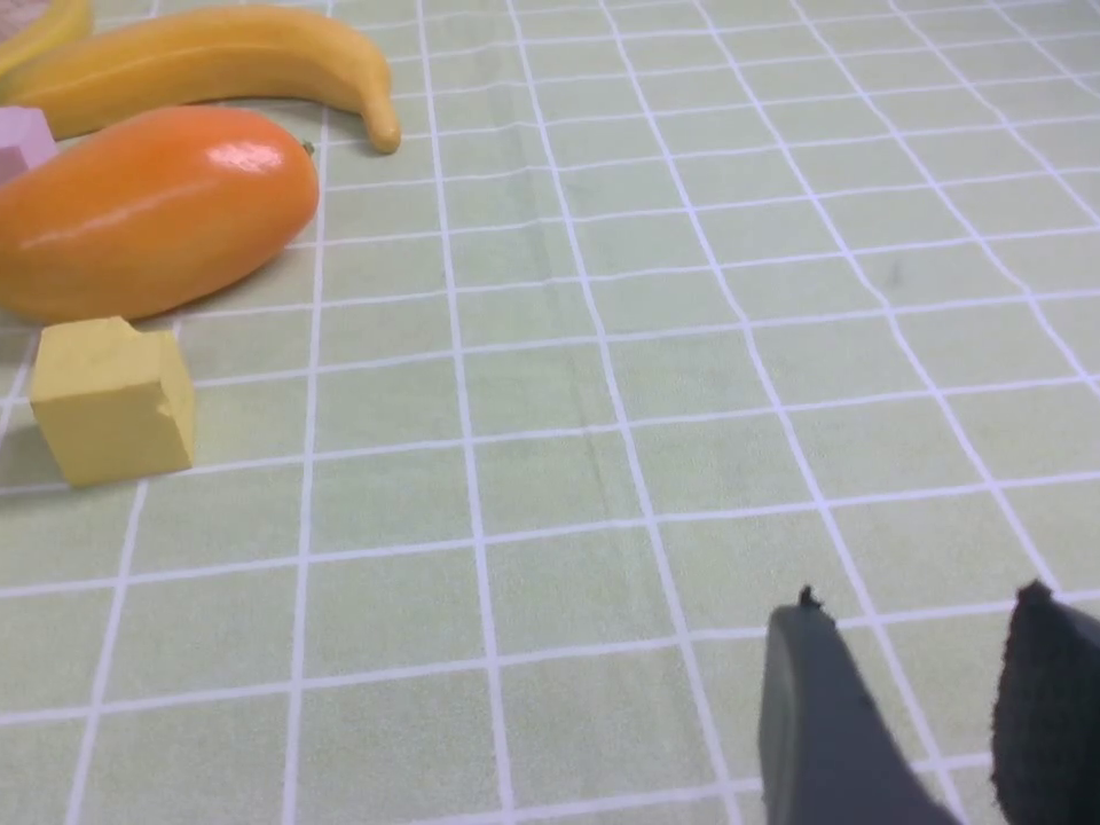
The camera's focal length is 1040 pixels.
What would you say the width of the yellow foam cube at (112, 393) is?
The width of the yellow foam cube at (112, 393) is 4.6cm.

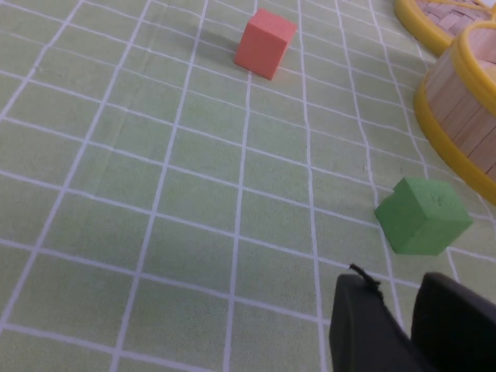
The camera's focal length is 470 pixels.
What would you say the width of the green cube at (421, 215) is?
The width of the green cube at (421, 215) is 5.1cm.

